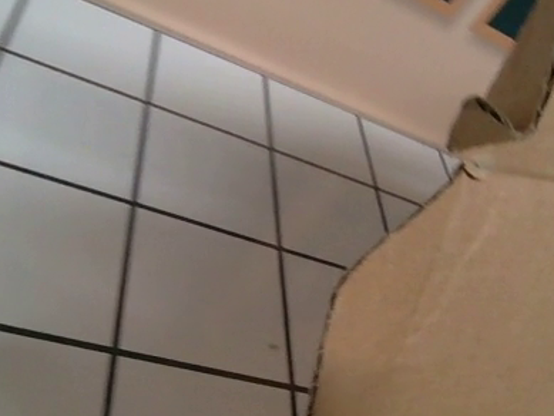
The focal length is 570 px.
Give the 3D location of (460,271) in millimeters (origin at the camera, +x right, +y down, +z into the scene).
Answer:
(49, 17, 151)

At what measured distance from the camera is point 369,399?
15.1 cm

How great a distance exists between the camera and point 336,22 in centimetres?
52.2

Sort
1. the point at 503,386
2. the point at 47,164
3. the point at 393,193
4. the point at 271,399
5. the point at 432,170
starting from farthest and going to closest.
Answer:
the point at 432,170
the point at 393,193
the point at 47,164
the point at 271,399
the point at 503,386

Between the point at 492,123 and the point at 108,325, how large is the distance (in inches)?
8.49

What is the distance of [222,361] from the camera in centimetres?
29.1

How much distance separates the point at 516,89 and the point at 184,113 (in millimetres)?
326

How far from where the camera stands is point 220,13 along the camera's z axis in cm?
50.6

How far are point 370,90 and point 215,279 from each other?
0.32 meters

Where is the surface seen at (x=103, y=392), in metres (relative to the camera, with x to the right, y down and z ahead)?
(-0.080, 0.084, 0.248)

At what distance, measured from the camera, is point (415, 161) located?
0.55 metres

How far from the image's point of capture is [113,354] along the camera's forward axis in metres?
0.26

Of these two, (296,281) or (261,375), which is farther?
(296,281)

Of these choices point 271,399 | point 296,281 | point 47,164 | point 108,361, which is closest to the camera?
point 108,361

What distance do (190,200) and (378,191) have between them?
7.19 inches

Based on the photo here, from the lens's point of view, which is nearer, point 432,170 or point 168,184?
point 168,184

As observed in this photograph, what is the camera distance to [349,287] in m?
0.13

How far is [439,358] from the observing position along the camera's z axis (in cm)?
16.3

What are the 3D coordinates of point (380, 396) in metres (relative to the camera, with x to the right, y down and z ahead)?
(0.029, 0.052, 0.154)

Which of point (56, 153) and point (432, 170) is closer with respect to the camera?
point (56, 153)

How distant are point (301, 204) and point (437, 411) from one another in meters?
0.25

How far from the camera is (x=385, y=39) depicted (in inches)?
21.19

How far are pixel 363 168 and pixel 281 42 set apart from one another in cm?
14.2
